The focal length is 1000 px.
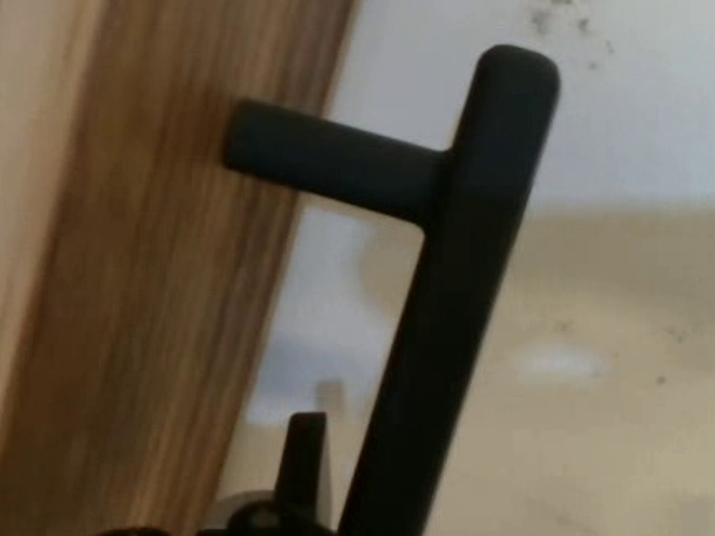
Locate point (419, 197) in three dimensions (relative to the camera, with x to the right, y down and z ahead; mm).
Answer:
(10, -12, 166)

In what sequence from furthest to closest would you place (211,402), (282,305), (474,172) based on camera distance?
1. (282,305)
2. (211,402)
3. (474,172)

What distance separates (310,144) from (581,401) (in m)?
0.102

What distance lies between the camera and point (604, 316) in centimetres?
23.2

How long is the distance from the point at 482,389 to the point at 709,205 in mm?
67

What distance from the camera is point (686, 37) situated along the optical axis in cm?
22.5

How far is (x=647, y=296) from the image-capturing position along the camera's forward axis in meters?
0.229

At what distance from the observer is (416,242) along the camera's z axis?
0.244m

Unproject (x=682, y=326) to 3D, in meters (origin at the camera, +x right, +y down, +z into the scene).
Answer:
(0.074, 0.013, 0.227)

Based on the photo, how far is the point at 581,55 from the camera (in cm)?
23.1

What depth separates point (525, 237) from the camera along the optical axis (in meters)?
0.236

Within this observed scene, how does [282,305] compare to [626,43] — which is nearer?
[626,43]

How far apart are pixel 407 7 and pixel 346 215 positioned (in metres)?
0.053

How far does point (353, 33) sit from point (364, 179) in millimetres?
88

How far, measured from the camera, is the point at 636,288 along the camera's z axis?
230mm

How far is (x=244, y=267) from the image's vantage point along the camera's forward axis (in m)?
0.214

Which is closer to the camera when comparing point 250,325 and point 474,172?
point 474,172

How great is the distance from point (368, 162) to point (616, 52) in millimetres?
90

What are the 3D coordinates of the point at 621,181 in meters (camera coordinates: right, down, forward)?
(0.061, -0.020, 0.230)

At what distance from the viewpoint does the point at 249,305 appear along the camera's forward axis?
225 millimetres

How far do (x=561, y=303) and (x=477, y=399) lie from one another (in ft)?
0.101

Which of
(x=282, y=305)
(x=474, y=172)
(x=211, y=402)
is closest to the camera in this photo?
(x=474, y=172)

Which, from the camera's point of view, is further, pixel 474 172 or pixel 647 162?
pixel 647 162
